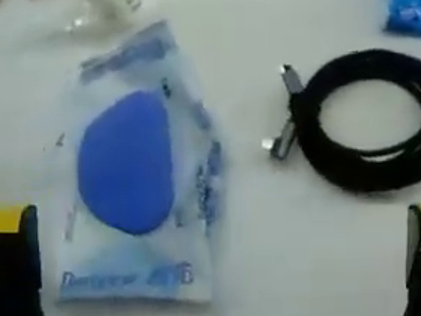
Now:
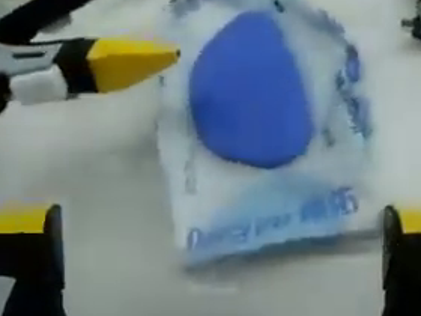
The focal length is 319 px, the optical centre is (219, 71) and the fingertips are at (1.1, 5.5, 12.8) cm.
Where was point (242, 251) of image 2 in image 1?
[100, 298]
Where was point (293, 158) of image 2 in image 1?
[149, 230]
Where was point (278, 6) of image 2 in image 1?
[166, 91]
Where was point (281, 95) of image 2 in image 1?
[148, 175]
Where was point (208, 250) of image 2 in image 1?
[75, 292]
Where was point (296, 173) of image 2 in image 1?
[148, 243]
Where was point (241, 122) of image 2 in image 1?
[113, 190]
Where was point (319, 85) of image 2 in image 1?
[185, 170]
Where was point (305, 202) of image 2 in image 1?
[152, 268]
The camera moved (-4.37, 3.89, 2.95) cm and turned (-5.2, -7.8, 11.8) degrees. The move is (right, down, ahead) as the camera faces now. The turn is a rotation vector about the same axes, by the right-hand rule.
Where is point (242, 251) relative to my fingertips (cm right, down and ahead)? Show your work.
Same point in image 1: (100, 298)
Lens distortion: too large to triangulate
Depth ≈ 13.1 cm
Right of the camera ≈ 1.1 cm
Down from the camera ≈ 8.4 cm
Offset = (right, down, depth) − fingertips = (1.1, 8.4, 13.1) − (1.1, 5.5, 12.8) = (0.0, 2.9, 0.3) cm
Between the fingers? no
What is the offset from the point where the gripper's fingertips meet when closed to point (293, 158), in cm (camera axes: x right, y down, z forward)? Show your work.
Same point in image 1: (149, 230)
Lens distortion: too large to triangulate
Depth ≈ 15.5 cm
Right of the camera ≈ 3.8 cm
Down from the camera ≈ 4.4 cm
Offset = (right, down, depth) − fingertips = (3.8, 4.4, 15.5) − (1.1, 5.5, 12.8) = (2.7, -1.1, 2.7) cm
Between the fingers? no
